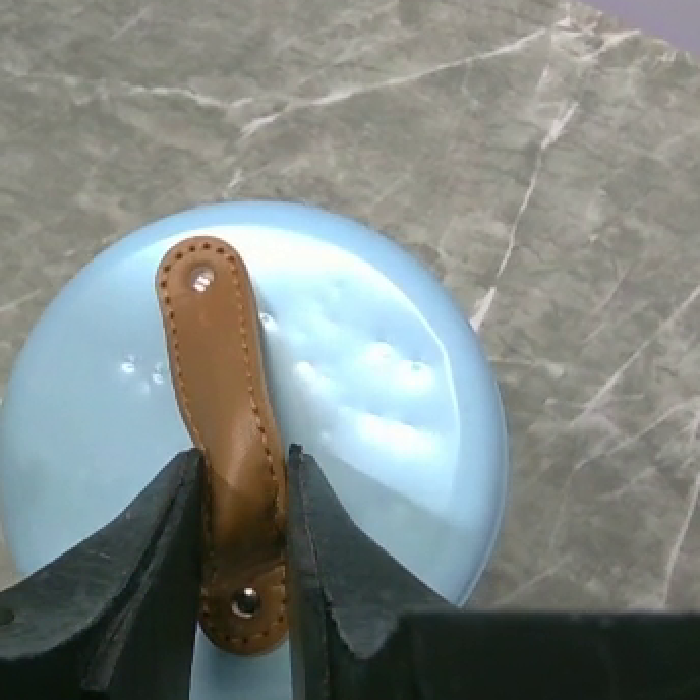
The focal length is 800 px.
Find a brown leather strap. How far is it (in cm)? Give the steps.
Location: (204, 285)
Edge pixels: (202, 236), (256, 651)
Apparent span = √((256 − 202)² + (651 − 236)²) = 418 px
True span ≈ 8.1 cm
Depth = focal length × true span ÷ apparent span = 800 × 8.1 ÷ 418 = 15.5 cm
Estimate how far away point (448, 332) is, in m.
0.156
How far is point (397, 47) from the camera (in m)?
0.404
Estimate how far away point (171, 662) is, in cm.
9.4
